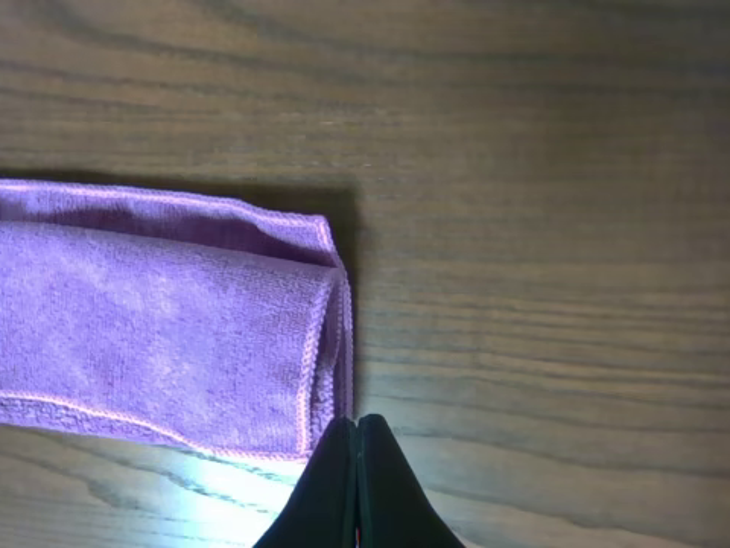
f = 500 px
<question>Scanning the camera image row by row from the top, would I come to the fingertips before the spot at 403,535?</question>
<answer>yes</answer>
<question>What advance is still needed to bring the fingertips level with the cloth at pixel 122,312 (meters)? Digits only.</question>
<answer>0.11</answer>
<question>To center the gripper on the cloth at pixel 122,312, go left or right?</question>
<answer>left</answer>
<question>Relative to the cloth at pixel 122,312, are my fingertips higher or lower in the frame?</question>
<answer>lower</answer>
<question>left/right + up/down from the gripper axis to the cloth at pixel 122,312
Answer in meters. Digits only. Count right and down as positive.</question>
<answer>[-0.10, 0.03]</answer>
